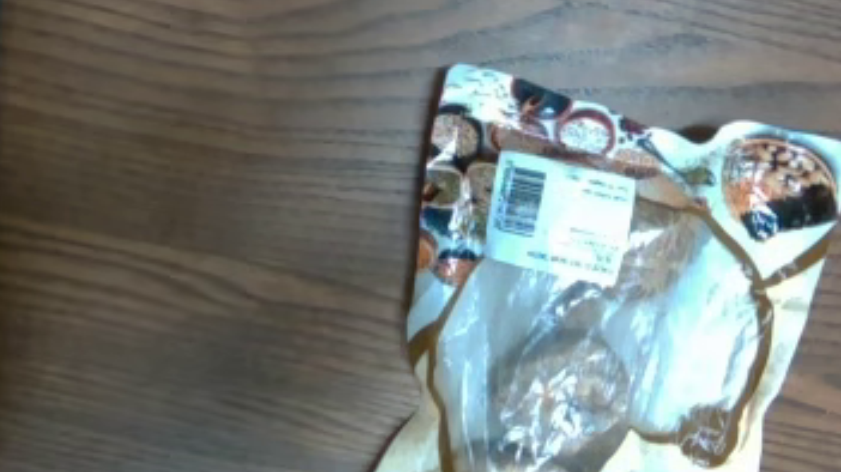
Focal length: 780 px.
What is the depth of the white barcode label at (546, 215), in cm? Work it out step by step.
Real size ≈ 4.8 cm
Endpoints: (492, 204), (625, 232)
Size in the image = √((625 − 492)² + (232 − 204)²) = 136 px
Distance = focal length × real size ÷ size in the image = 780 × 4.8 ÷ 136 = 27.5 cm
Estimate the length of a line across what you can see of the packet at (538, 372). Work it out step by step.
Real size ≈ 14.3 cm
Endpoints: (410, 345), (761, 421)
Size in the image = √((761 − 410)² + (421 − 345)²) = 359 px
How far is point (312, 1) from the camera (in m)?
0.288
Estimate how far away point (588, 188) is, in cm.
27.5
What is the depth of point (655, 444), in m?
0.293
